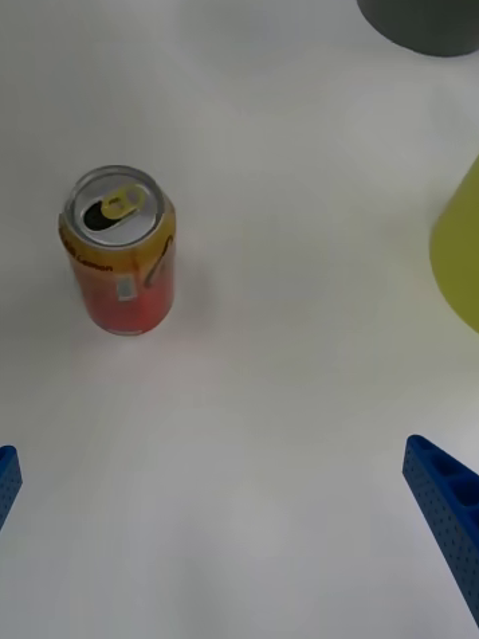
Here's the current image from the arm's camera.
(1) In this photo, does the can @ <120, 249> lie less than 200 mm from the point the shot was taken from? (Y/N)
Solution: N
(2) In this photo, does the point at <137, 7> lie less than 370 mm from the point the shot was taken from? (Y/N)
Solution: N
(3) In this photo, does the point at <475, 243> lie less than 800 mm from the point the shot was taken from? (Y/N)
Solution: Y
(4) In this photo, does the point at <87, 454> lie less than 700 mm from the point the shot was taken from? (Y/N)
Solution: Y
